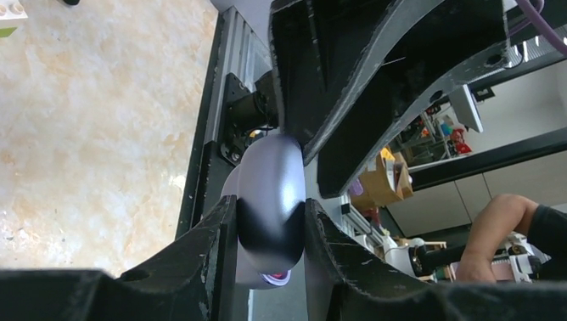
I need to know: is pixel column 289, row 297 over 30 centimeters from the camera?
yes
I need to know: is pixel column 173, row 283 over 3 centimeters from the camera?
yes
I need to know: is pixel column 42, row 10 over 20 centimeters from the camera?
yes
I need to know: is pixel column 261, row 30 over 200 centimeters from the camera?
no
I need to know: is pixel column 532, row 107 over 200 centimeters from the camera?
yes
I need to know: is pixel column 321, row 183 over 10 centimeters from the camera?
yes
